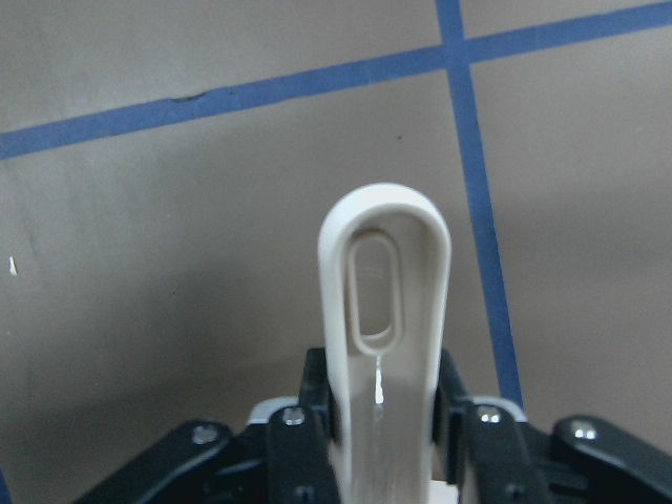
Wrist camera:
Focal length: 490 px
measured depth of point (x=448, y=449): 123 millimeters
point (x=355, y=443) observed depth: 153 millimeters
camera depth of point (x=596, y=65): 206 millimeters
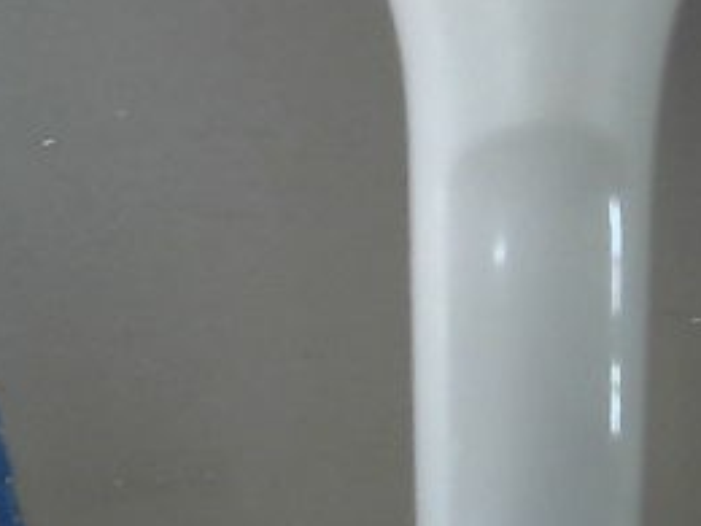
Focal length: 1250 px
measured depth of point (x=200, y=265): 304 millimeters
point (x=527, y=481) observed depth: 124 millimeters
camera depth of point (x=44, y=198): 291 millimeters
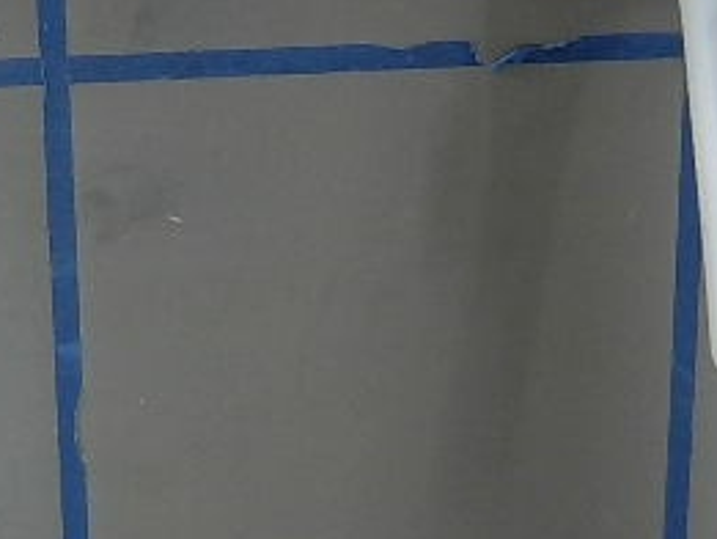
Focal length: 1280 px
measured depth of point (x=168, y=460): 483 millimeters
point (x=103, y=435) observed depth: 475 millimeters
camera depth of point (x=644, y=226): 503 millimeters
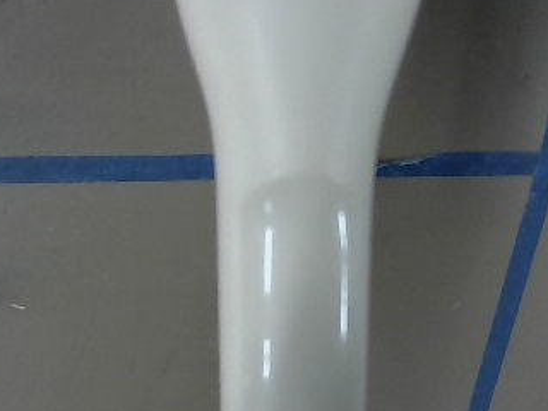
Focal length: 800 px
measured depth of point (x=79, y=336): 301 millimeters
point (x=36, y=33) observed depth: 244 millimeters
camera depth of point (x=480, y=399): 357 millimeters
